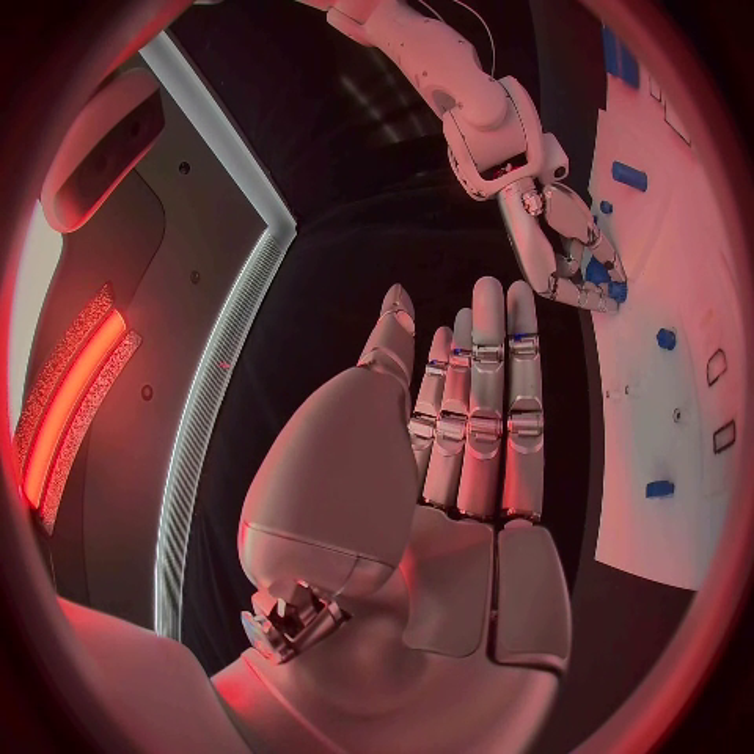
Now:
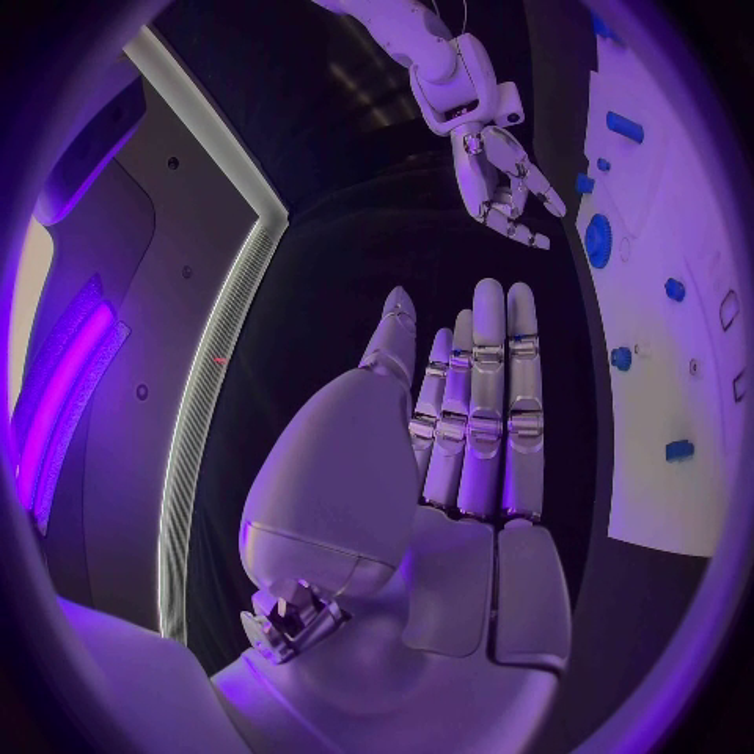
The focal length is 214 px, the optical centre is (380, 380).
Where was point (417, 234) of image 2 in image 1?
[422, 254]
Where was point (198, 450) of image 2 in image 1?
[200, 452]
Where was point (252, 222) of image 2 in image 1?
[260, 231]
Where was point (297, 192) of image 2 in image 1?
[306, 203]
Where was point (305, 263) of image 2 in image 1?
[312, 275]
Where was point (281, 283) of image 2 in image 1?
[288, 293]
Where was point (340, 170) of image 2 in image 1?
[348, 184]
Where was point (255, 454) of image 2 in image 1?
[257, 461]
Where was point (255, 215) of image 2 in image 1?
[264, 224]
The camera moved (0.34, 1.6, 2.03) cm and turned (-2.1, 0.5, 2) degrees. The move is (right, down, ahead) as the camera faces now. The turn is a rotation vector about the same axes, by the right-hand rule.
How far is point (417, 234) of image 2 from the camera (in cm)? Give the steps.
Same point in image 1: (422, 254)
Lens distortion: too large to triangulate
Depth ≈ 73.7 cm
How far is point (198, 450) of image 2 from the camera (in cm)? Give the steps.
Same point in image 1: (200, 452)
Lens distortion: too large to triangulate
Depth ≈ 97.7 cm
